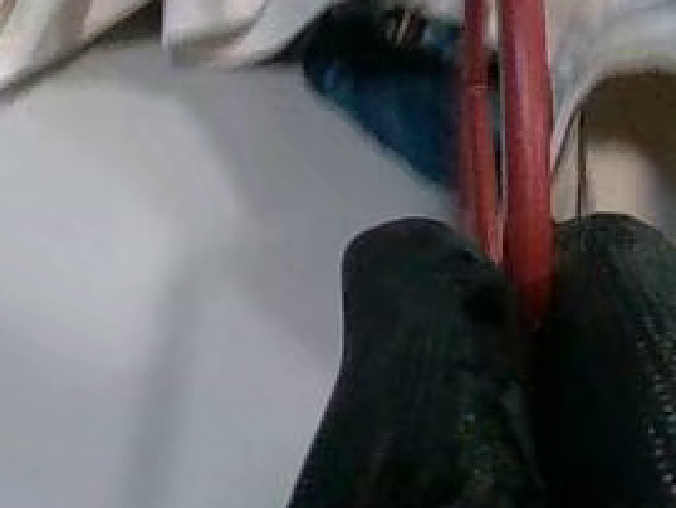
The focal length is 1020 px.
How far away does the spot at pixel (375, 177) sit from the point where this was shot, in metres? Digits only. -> 0.318
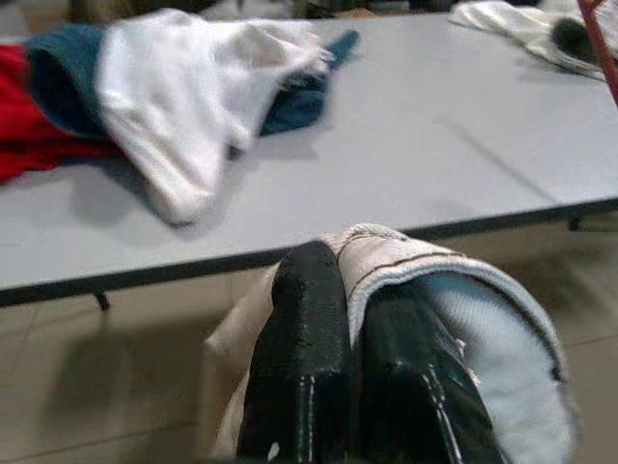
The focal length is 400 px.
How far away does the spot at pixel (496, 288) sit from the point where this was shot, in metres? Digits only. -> 0.072
